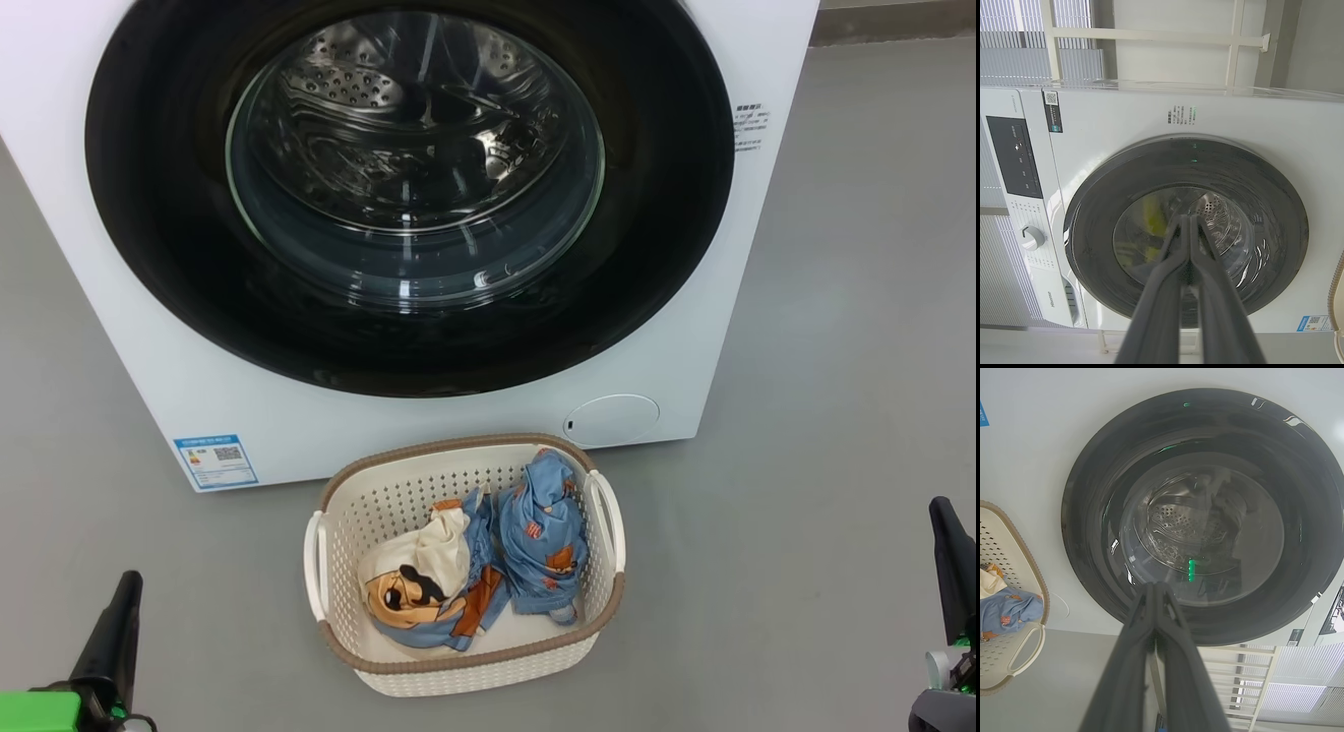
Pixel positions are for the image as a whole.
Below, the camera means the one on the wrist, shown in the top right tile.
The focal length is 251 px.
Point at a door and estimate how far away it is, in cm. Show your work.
Position in the image: (1283, 202)
Edge pixels: (1064, 229), (1307, 223)
Size in the image = sqrt((1307 - 1064)**2 + (229 - 223)**2) = 243 px
Real size ~ 42.9 cm
Depth = focal length * real size / size in the image = 251 * 42.9 / 243 = 44.3 cm
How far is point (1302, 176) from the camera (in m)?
0.447
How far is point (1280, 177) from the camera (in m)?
0.403
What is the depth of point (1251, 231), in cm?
48.6
